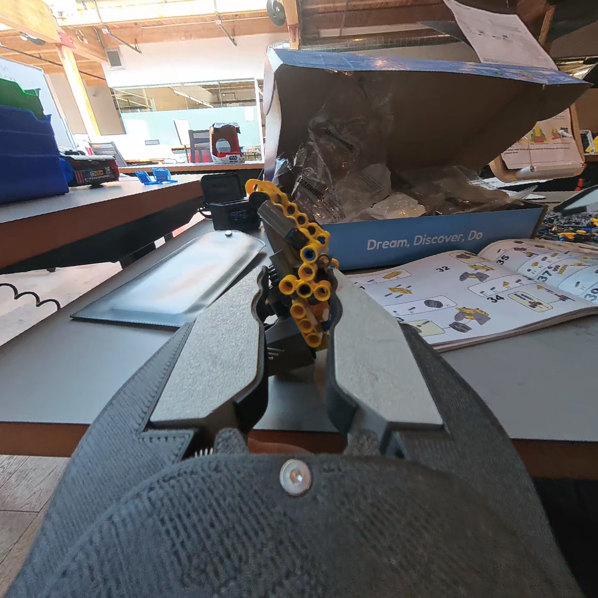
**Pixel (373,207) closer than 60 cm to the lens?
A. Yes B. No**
A. Yes

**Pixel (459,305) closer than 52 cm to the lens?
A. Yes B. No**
A. Yes

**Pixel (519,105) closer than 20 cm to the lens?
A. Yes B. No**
B. No

